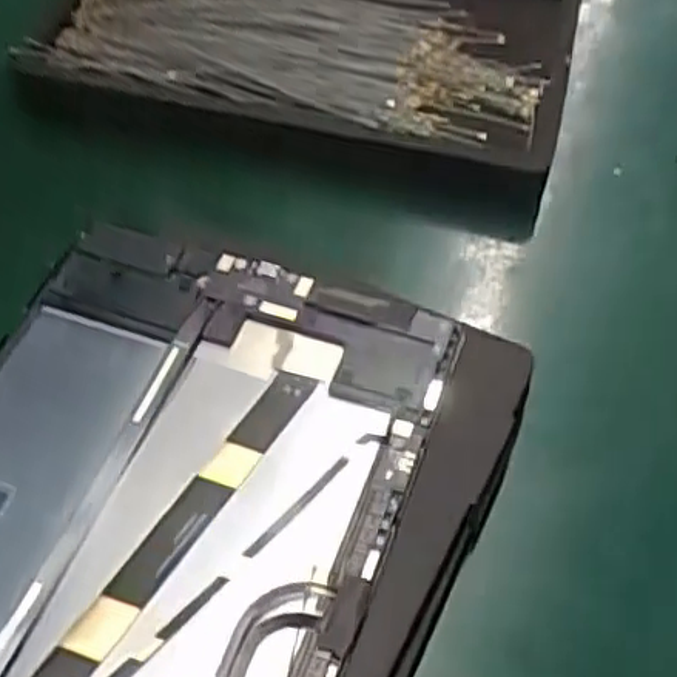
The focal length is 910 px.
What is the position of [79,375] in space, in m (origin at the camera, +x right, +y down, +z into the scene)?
(-0.088, 0.013, 0.311)

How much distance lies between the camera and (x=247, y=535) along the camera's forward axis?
0.893 ft

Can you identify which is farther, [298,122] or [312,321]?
[298,122]

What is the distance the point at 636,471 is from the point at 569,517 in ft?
0.11

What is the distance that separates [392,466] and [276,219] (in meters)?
0.19

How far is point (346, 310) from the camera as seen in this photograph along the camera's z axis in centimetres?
32.7

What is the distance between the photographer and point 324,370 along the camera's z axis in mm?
312

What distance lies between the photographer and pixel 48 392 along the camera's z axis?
12.06 inches

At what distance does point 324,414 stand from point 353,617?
7.2cm

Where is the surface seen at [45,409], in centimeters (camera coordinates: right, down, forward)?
(-9.8, 2.4, 30.3)

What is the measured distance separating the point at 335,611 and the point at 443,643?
0.05m

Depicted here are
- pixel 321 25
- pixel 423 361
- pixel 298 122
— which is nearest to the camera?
pixel 423 361

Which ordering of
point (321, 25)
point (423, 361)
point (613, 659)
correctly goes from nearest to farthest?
point (613, 659)
point (423, 361)
point (321, 25)

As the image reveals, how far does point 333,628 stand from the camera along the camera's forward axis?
25.4cm

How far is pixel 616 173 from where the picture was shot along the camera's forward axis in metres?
0.42

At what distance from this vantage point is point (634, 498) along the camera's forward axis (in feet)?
1.05

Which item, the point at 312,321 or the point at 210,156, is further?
the point at 210,156

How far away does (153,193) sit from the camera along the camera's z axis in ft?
1.46

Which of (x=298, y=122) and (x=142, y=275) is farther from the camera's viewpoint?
(x=298, y=122)

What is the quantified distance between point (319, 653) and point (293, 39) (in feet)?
0.95

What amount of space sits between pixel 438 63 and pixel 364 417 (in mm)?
208

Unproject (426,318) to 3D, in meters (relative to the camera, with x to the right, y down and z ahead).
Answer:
(0.031, -0.007, 0.324)

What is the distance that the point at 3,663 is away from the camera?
24.5cm
